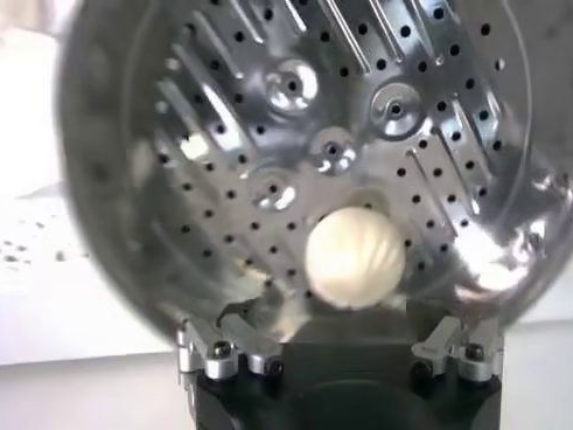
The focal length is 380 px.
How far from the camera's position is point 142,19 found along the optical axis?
0.23 m

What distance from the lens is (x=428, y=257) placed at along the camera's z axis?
0.29m

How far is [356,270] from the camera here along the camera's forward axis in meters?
0.24

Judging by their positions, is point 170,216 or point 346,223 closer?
point 346,223

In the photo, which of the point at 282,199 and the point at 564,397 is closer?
the point at 282,199

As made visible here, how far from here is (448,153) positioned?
0.868 feet

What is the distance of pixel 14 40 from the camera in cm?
37.7

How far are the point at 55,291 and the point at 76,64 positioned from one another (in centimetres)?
39.2

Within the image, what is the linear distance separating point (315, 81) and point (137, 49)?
11.3 centimetres

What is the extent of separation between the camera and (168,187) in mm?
285

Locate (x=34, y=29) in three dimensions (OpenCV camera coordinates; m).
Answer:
(-0.232, -0.170, 0.370)

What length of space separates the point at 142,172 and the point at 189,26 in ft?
0.34

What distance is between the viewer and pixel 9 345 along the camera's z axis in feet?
1.73

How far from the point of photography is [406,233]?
29.0 cm

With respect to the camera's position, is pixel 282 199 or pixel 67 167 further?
pixel 282 199

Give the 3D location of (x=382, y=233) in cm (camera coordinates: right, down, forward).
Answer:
(6.4, 1.2, 25.1)

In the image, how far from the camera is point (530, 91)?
0.792 ft

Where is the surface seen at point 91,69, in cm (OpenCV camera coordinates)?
(-10.2, -7.6, 20.9)

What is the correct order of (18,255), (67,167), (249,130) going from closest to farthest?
(67,167) < (249,130) < (18,255)

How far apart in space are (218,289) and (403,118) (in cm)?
19.1

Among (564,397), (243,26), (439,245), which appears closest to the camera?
(243,26)

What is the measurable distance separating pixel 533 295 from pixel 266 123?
203 millimetres

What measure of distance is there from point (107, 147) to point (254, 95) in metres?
0.10
